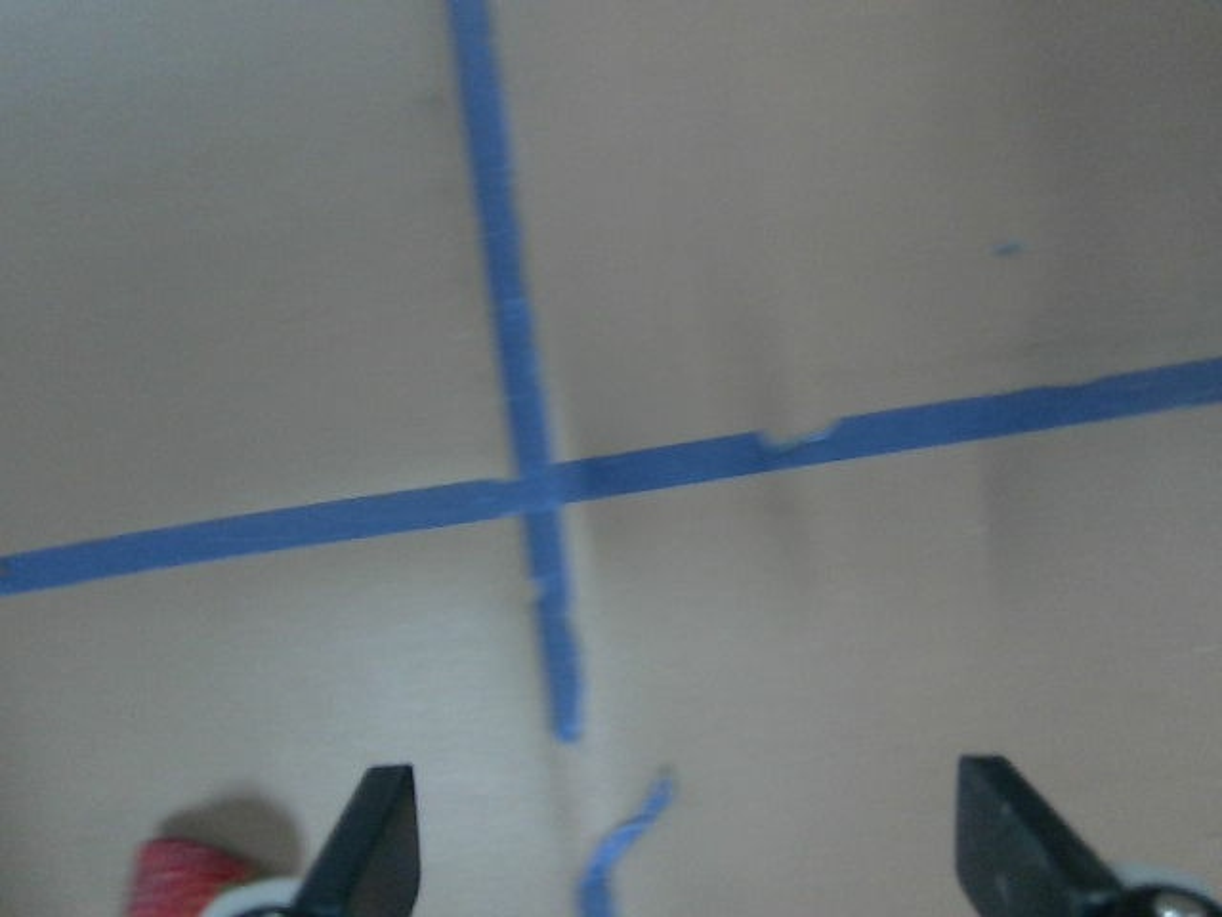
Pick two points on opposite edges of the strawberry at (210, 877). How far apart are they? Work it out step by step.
True size ≈ 3.2 cm
Edge pixels: (134, 877), (252, 877)
Size in the image = 252 − 134 = 118 px
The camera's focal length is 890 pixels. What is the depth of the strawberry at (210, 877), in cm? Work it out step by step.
Depth = focal length × true size ÷ size in the image = 890 × 3.2 ÷ 118 = 24.1 cm
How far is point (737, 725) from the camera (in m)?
0.215
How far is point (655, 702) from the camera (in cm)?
21.6
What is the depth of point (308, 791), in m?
0.224
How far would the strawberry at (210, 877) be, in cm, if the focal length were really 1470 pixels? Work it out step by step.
Depth = focal length × true size ÷ size in the image = 1470 × 3.2 ÷ 118 = 39.9 cm
